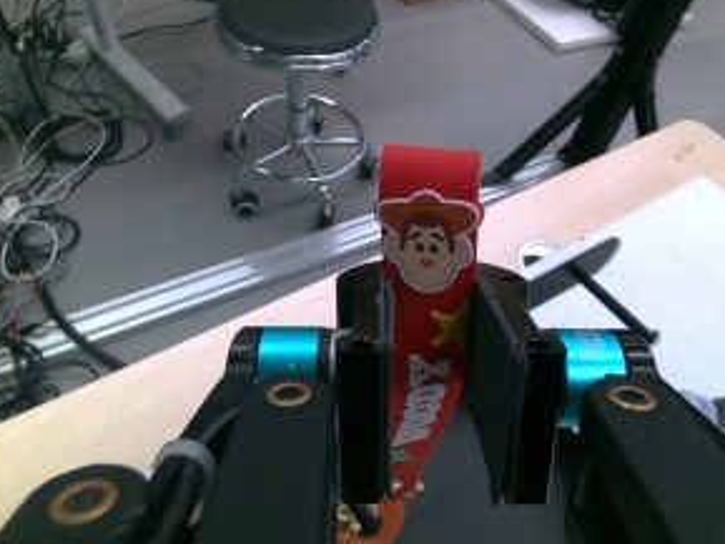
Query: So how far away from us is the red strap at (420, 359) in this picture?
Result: Its depth is about 9.9 cm.
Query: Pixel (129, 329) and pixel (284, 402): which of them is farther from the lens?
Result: Pixel (129, 329) is deeper.
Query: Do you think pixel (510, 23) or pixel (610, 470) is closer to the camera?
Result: Pixel (610, 470) sits closer.
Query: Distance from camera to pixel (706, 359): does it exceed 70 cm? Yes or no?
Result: no
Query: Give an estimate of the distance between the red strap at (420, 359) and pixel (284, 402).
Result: ~3.8 cm
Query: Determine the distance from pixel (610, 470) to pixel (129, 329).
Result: 114.0 cm or so.
